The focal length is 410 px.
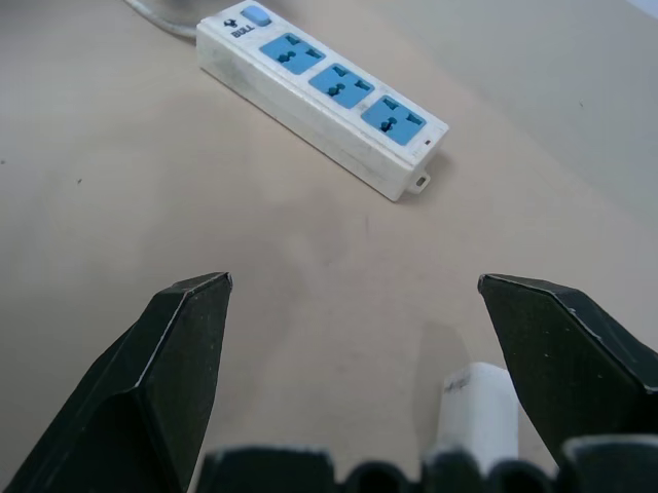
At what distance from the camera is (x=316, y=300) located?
21.5 cm

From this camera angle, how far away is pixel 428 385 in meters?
0.21

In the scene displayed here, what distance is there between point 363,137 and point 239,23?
11.7 cm

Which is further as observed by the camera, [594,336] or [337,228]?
[337,228]

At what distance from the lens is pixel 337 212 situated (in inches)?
9.85

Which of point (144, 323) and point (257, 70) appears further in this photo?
point (257, 70)

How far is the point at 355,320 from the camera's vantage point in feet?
0.70

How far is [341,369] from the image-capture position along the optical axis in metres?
0.20

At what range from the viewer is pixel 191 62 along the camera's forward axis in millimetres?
289

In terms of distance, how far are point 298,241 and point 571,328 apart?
173 mm

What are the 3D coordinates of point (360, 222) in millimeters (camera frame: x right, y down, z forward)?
(23, -14, 250)

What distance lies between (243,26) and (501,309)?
0.25 m

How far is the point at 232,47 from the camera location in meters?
0.26

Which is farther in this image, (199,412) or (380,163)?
(380,163)

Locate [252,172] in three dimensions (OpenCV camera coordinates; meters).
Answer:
(-0.043, -0.045, 0.251)

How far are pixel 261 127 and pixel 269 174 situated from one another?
0.04 meters

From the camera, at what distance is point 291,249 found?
0.749 ft

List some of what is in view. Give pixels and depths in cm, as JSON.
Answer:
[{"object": "charger", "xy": [481, 406], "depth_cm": 16.9}]
